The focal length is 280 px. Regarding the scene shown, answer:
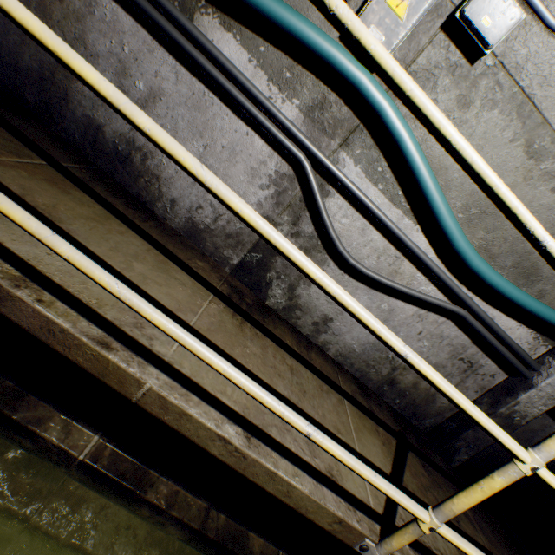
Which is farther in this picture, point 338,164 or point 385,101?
point 338,164

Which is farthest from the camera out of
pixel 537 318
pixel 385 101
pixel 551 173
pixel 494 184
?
pixel 537 318

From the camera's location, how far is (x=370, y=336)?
8.09ft

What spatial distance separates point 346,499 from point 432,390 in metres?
1.74

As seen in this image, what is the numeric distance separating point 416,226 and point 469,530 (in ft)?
7.06

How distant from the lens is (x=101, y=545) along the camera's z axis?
1.27m

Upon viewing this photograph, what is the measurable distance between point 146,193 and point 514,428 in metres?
3.69

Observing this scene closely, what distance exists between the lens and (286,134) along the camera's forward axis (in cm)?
199

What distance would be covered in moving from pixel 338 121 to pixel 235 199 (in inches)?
60.8

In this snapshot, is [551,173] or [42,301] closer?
[42,301]

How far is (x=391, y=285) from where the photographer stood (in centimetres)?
219

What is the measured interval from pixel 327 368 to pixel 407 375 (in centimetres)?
86

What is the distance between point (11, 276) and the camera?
0.96 meters

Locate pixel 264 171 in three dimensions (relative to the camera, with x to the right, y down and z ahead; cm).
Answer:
(-9, -79, 208)

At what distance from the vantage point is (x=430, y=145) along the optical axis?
76.3 inches

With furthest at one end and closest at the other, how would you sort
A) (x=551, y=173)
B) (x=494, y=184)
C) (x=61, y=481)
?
(x=551, y=173) → (x=61, y=481) → (x=494, y=184)

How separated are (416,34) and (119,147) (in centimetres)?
215

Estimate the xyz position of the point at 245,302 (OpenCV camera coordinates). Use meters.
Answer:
(-0.24, 0.19, 2.14)

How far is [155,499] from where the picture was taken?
4.57 feet

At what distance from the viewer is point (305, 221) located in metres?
2.18

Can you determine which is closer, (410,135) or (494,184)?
(494,184)

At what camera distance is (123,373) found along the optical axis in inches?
39.9

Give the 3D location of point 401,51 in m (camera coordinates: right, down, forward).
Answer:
(0.78, -1.43, 1.76)
